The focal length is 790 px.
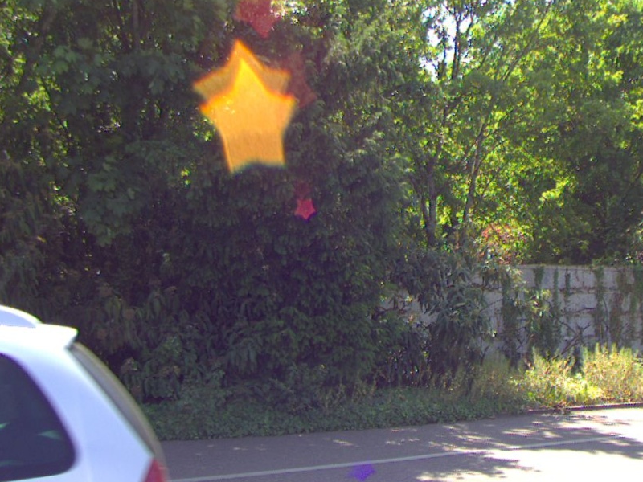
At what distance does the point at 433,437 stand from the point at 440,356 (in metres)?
4.61

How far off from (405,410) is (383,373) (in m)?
2.07

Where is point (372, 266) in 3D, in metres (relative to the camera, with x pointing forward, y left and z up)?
(11.14, -0.72, -0.35)

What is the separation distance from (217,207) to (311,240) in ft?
4.57

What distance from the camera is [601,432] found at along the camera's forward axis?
8.78 meters

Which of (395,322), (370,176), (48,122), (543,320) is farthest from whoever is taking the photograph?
(543,320)

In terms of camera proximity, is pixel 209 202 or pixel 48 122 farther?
pixel 48 122

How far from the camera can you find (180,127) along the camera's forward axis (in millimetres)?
9199

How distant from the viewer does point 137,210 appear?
1250 cm

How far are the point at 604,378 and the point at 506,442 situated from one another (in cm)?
585

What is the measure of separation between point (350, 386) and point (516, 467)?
372 centimetres

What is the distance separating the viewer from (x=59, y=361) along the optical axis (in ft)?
8.33

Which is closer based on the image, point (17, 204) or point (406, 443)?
point (406, 443)

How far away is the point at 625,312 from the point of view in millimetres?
20067

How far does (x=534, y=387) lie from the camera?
468 inches

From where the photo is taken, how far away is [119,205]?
9.33 metres

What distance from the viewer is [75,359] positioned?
98.1 inches

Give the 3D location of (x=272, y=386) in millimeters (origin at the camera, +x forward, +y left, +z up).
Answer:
(2724, 167, -486)

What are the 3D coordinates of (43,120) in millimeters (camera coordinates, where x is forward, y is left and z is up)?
(10367, 3549, 1455)

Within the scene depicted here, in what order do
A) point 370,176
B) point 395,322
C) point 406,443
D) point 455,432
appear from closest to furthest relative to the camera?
point 406,443, point 455,432, point 370,176, point 395,322

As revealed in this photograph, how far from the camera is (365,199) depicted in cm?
1066

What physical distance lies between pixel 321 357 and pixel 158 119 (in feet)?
11.9
